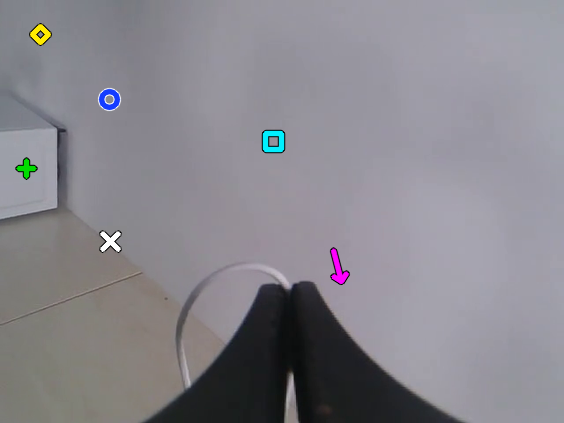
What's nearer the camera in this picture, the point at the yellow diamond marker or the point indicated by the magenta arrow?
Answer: the point indicated by the magenta arrow
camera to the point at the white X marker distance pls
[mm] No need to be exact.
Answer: 1120 millimeters
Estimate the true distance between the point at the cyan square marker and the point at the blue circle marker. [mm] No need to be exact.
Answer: 498 millimeters
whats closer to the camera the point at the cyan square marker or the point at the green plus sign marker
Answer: the point at the cyan square marker
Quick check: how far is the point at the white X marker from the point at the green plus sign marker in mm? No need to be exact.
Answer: 287 millimeters
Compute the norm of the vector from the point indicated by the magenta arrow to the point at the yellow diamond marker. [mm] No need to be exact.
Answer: 1025 millimeters
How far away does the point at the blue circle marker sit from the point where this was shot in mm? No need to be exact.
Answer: 982 millimeters
